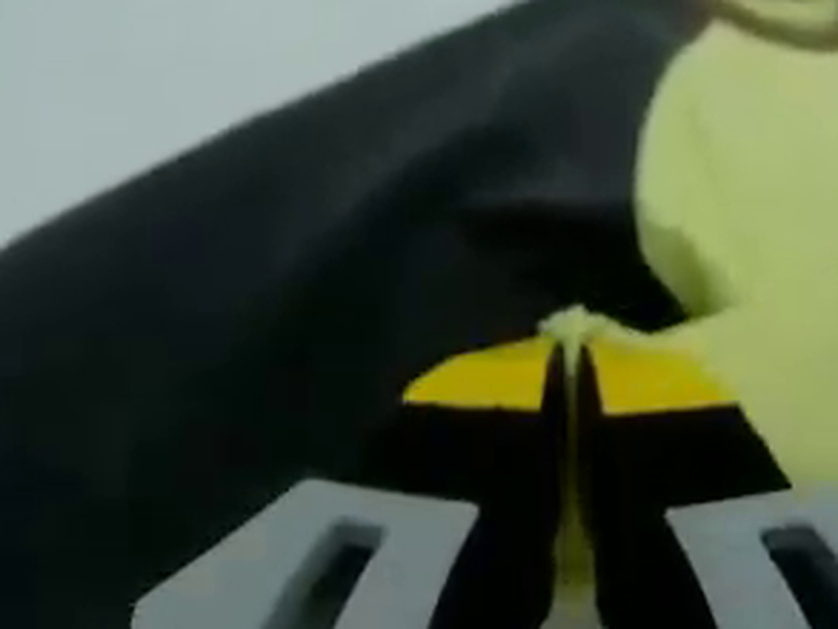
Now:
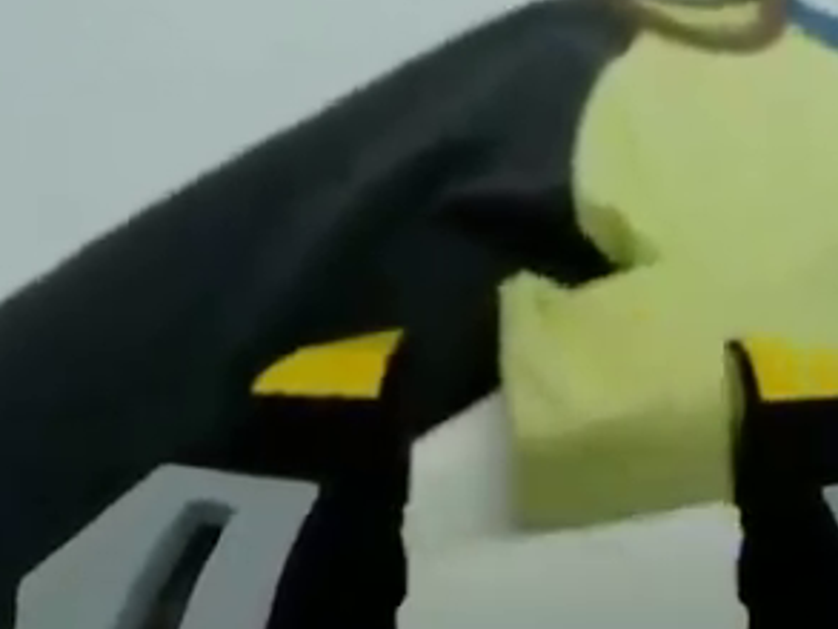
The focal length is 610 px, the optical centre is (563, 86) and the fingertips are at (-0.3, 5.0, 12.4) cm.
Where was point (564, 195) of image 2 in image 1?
[625, 203]
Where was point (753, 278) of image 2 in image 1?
out of view
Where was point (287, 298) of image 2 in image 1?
[296, 282]
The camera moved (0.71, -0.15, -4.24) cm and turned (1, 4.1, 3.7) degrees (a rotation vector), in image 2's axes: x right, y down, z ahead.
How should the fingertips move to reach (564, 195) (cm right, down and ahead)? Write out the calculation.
Same point in image 1: (625, 203)
Lens distortion: small
Without the rotation = (625, 203) rotated by (-1, -4.1, -3.7) degrees = (589, 211)
Parallax in x = 589 - 564 = 25 px
Pixels from centre = 589 - 563 = 26 px
Depth = (focal length * move right - pixels from centre * move ahead) / parallax = (610 * 0.71 - 26 * (-4.24)) / 25 = (433.1 - (-110.24)) / 25 = 543.34 / 25 = 21.7 cm
Right of the camera = (x - centre x) * depth / focal length = (564 - 563) * 21.7 / 610 = 0.0 cm
Down from the camera = (y - centre y) * depth / focal length = (195 - 86) * 21.7 / 610 = 3.9 cm
Offset = (right, down, depth) - fingertips = (0.0, 3.9, 21.7) - (-0.3, 5.0, 12.4) = (0.3, -1.1, 9.3) cm
Between the fingers? no
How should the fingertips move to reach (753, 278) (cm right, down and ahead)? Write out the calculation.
Same point in image 1: out of view, so can't triangulate
Depth by eye: about 20.4 cm
Right of the camera: about 6.8 cm
Down from the camera: about 6.9 cm
Offset = (right, down, depth) - fingertips = (6.8, 6.9, 20.4) - (-0.3, 5.0, 12.4) = (7.1, 1.9, 8.0) cm
Between the fingers? no
